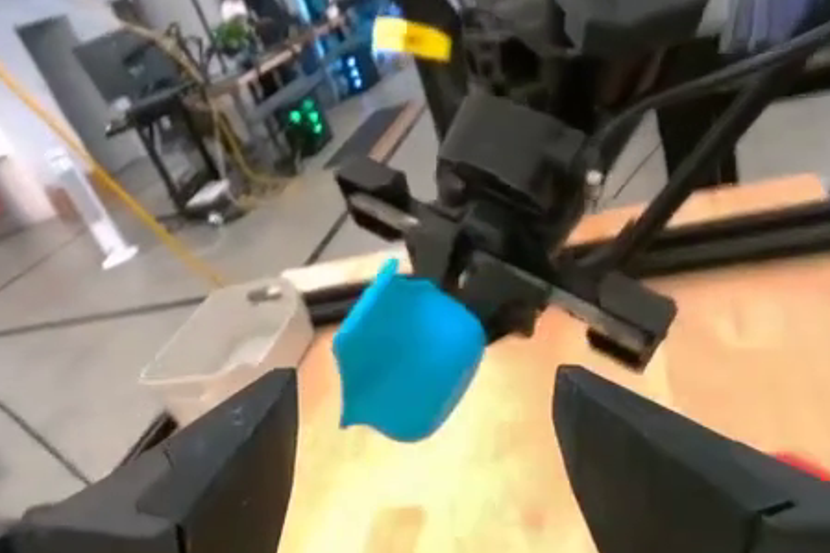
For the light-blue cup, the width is 53 millimetres.
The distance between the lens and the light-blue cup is 222 millimetres.
